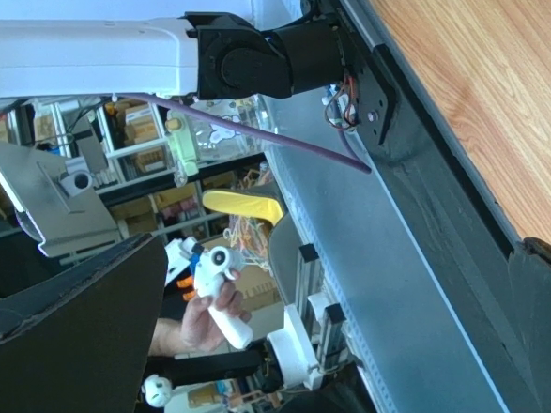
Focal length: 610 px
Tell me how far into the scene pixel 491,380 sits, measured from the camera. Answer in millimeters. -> 490 millimeters
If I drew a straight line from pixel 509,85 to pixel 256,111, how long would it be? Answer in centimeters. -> 66.4 centimeters
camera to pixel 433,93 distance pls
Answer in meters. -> 0.440 meters
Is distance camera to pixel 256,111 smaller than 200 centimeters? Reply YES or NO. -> YES
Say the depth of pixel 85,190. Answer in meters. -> 1.120 meters
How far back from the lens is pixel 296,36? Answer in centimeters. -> 54.3 centimeters
